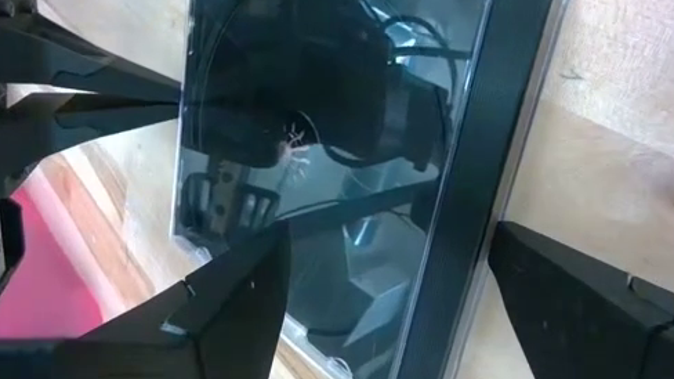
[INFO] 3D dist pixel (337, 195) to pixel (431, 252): 3 centimeters
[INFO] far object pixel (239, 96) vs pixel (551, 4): Pixel (239, 96)
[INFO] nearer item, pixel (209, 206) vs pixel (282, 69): Pixel (282, 69)
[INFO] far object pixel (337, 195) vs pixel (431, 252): Pixel (337, 195)
